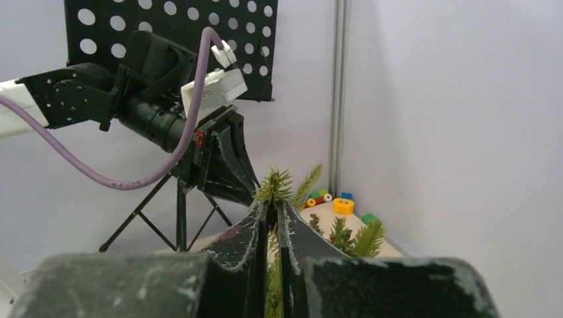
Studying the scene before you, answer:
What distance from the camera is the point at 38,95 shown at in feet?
0.972

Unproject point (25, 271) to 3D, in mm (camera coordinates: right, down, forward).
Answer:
(-30, 13, 33)

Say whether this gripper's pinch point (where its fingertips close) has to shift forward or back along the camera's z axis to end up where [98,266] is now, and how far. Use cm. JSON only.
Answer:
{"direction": "back", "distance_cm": 11.6}

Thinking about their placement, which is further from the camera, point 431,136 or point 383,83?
point 383,83

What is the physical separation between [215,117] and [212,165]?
0.187 feet

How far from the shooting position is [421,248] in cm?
71.5

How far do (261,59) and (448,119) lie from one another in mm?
418

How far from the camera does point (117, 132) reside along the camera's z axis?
66.6 centimetres

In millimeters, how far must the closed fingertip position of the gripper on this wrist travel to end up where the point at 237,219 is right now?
747

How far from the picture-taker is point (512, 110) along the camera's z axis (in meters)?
0.476

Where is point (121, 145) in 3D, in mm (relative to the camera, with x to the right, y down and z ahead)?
(-383, -37, 680)

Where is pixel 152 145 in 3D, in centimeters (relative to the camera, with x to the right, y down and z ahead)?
(-32.1, -3.9, 71.0)

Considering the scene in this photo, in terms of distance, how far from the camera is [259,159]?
854 mm

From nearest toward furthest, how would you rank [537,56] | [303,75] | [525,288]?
1. [537,56]
2. [525,288]
3. [303,75]

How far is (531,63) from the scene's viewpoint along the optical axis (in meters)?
0.440

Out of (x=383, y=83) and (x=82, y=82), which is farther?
(x=383, y=83)

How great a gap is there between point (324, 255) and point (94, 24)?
53.8 cm

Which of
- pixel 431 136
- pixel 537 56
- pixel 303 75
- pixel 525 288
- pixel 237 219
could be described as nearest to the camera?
pixel 537 56

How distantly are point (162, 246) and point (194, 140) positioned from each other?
0.621 metres

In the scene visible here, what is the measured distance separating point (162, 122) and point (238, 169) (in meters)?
0.102

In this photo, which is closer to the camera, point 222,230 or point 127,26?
point 127,26

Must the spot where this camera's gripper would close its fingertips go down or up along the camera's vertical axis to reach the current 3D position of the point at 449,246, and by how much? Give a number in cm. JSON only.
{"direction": "down", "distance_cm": 17.3}

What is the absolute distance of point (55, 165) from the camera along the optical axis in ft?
2.089

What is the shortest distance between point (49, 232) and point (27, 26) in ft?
1.512

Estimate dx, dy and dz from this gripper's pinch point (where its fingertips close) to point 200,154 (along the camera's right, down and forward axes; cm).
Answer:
(-8.4, -2.7, 16.2)

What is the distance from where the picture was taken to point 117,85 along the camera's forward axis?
0.319 meters

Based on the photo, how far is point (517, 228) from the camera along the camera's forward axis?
19.82 inches
